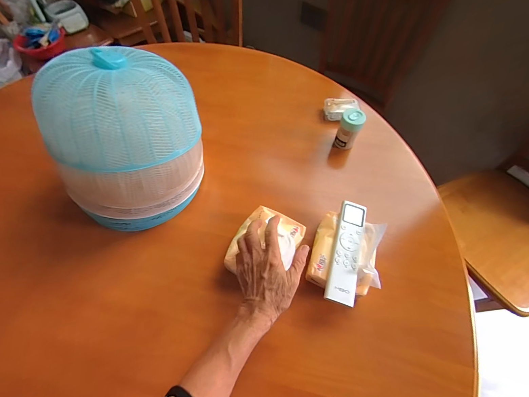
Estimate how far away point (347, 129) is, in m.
0.541
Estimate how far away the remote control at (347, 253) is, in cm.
41.8
